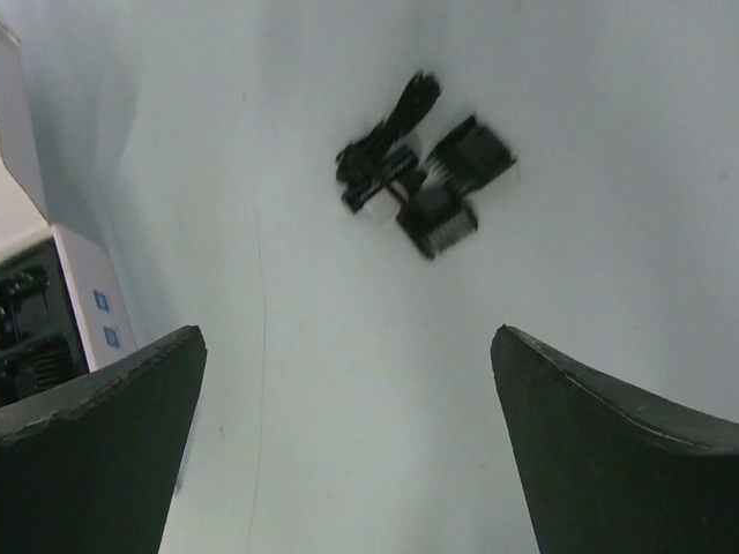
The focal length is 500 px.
Nearer to camera: the spot at pixel x=616, y=392, or the spot at pixel x=149, y=55? Answer: the spot at pixel x=616, y=392
How far does the spot at pixel x=297, y=503 lie from the point of view of this shot (mm)? Answer: about 331 millimeters
So how far away from us is the spot at pixel x=226, y=362 in this picture (mm)? Answer: about 365 millimeters
How far back from the lens is the spot at pixel x=193, y=501 (mm)? Answer: about 340 millimeters
